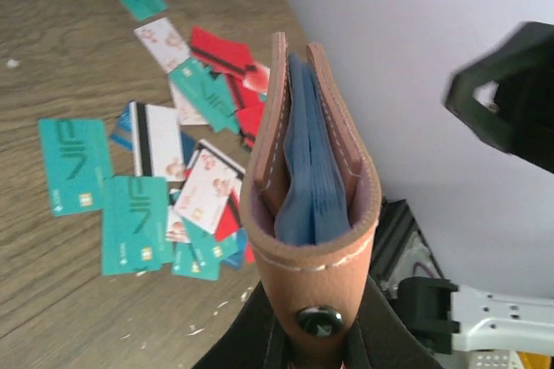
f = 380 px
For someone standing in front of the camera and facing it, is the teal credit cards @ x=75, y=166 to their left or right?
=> right
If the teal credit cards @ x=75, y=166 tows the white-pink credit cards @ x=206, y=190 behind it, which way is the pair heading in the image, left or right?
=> left
